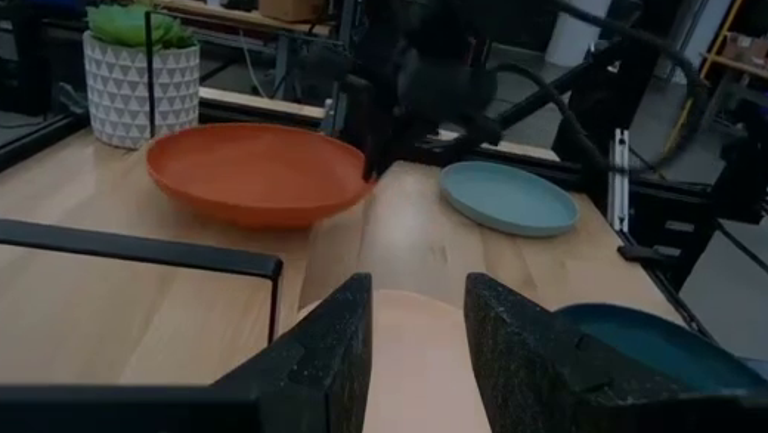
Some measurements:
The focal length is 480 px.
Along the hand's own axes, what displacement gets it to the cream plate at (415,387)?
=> 0.014m right, 0.187m down and 0.196m forward
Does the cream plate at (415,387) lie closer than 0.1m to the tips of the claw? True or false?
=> False
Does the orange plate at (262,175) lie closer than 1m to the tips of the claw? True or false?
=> True
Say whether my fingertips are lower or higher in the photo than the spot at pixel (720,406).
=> Higher
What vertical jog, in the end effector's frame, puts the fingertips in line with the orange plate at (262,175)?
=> 0.080m down
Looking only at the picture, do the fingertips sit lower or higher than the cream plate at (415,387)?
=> Higher
